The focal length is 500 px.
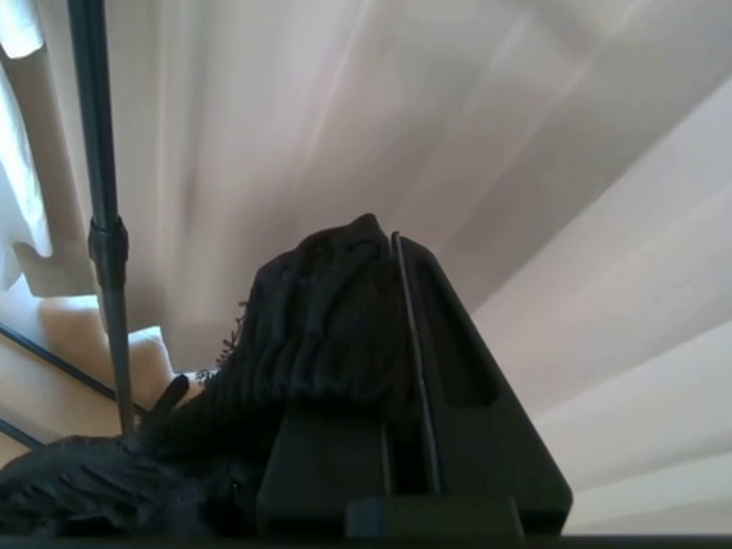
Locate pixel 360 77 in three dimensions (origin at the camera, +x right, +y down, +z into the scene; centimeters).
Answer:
(-0.6, -19.0, 47.7)

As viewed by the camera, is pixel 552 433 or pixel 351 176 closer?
pixel 351 176

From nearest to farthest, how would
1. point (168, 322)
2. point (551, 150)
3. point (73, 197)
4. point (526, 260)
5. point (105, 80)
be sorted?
point (105, 80), point (551, 150), point (526, 260), point (73, 197), point (168, 322)

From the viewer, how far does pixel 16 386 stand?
105.3cm

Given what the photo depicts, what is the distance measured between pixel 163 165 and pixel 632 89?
0.606m

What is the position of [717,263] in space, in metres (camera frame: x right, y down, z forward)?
(0.326, -0.011, 0.472)

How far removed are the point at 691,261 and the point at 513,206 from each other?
0.172 metres

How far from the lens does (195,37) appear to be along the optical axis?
1.604 feet

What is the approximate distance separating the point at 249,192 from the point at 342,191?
14.2 cm

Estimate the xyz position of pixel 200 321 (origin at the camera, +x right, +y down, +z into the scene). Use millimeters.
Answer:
(-323, 91, 955)

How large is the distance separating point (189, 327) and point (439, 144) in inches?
27.71

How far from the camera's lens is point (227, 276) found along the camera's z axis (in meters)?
0.809

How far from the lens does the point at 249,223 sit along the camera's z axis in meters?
0.693

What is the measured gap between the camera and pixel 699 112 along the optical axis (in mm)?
380

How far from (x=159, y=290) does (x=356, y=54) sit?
0.773m

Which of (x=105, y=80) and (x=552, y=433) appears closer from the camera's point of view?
(x=105, y=80)

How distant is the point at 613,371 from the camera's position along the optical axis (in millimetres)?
625

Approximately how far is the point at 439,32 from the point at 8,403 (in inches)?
44.96

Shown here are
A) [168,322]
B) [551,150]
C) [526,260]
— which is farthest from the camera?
[168,322]

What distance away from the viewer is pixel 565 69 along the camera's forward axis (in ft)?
1.299

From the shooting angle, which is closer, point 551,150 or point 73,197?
point 551,150

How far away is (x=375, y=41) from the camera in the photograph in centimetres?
44.6

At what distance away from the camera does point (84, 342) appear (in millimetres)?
1165
